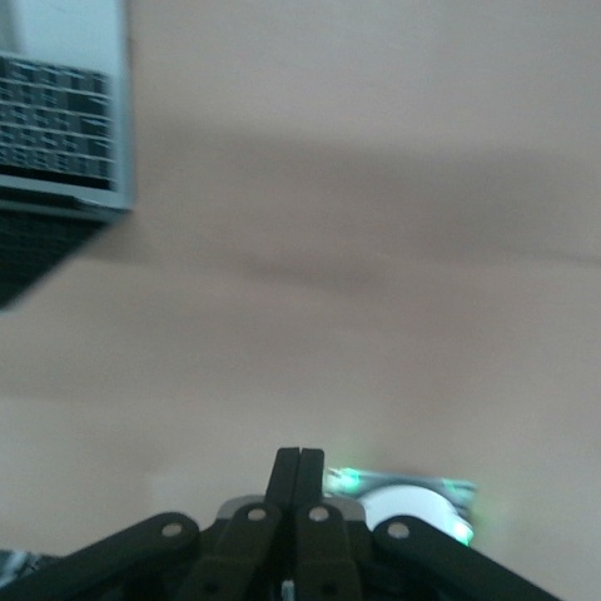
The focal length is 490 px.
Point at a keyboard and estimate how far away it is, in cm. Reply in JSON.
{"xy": [8, 115], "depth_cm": 42.5}
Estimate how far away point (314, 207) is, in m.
0.473
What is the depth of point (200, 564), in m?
0.093
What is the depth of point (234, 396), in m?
0.585
